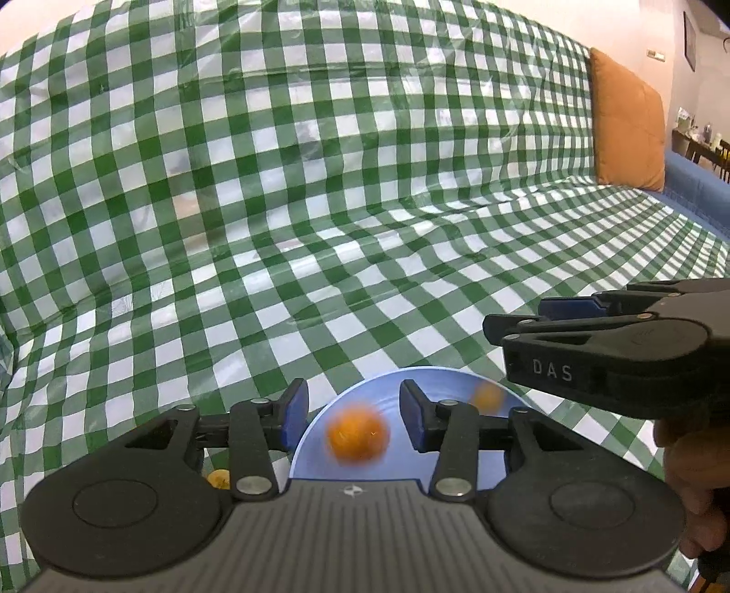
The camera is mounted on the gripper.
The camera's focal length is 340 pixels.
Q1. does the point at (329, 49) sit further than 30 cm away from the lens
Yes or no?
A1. Yes

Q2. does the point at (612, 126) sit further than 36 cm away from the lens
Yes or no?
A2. Yes

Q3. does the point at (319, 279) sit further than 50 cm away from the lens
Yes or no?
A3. No

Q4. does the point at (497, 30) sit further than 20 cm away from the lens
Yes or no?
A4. Yes

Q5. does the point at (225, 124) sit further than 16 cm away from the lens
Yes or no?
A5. Yes

